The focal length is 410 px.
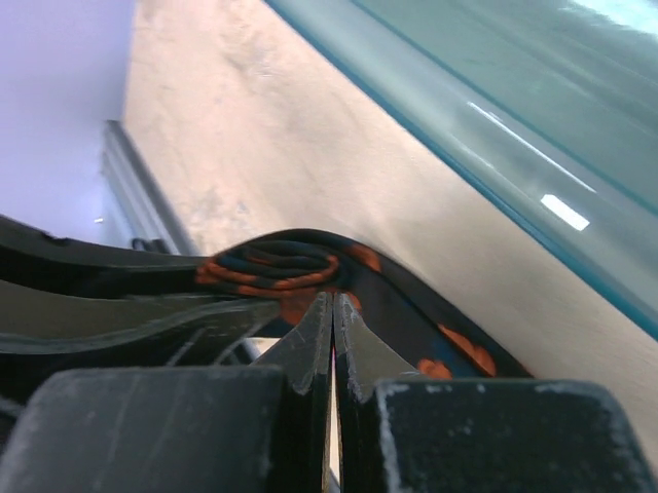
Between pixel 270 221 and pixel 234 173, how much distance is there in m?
0.06

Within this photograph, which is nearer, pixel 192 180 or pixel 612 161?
pixel 612 161

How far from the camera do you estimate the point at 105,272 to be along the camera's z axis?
131 millimetres

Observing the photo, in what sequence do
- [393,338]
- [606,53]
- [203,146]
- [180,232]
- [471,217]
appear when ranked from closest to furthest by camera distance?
[606,53] → [471,217] → [393,338] → [203,146] → [180,232]

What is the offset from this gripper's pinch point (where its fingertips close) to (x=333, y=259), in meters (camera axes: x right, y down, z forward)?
(0.000, -0.015, 0.033)

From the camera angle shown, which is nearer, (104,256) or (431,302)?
(104,256)

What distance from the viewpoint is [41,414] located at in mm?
31

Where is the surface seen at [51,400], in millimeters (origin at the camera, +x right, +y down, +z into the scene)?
(-23, 12, 32)

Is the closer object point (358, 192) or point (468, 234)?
point (468, 234)

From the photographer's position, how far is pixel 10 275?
112mm

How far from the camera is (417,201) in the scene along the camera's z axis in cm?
18.0

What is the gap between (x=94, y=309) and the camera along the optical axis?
0.11 meters

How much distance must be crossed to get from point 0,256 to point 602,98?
18.2cm

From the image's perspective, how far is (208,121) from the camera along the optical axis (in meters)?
0.31

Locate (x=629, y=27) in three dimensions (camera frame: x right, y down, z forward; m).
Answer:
(0.086, -0.067, 0.118)

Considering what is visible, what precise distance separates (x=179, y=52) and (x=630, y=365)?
0.37 m

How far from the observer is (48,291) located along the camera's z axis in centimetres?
12.1

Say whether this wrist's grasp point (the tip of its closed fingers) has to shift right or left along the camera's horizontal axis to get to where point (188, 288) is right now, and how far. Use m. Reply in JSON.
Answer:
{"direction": "left", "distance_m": 0.056}

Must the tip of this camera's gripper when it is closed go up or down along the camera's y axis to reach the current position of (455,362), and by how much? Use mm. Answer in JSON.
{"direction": "down", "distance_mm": 27}

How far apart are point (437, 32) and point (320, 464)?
16.4 centimetres

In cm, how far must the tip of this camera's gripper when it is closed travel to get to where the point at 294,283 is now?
2.6

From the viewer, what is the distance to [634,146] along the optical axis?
121 mm

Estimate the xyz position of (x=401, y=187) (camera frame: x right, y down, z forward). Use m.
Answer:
(0.030, -0.030, 0.186)

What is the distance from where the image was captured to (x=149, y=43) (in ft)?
1.25

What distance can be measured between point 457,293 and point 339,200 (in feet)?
0.27

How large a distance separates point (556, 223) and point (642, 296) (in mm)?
34

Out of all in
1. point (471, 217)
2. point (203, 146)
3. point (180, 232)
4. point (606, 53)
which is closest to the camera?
point (606, 53)
